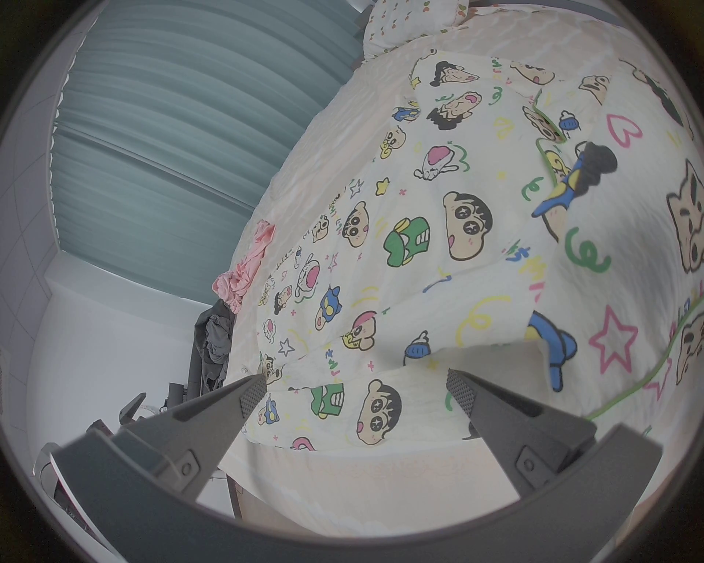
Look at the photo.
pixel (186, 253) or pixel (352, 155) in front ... Pixel (352, 155)
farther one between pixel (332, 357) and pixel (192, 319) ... Pixel (192, 319)
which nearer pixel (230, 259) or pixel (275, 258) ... Pixel (275, 258)
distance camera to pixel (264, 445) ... 0.238 m
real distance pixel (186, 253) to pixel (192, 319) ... 0.965 m
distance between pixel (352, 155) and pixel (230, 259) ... 1.939 m
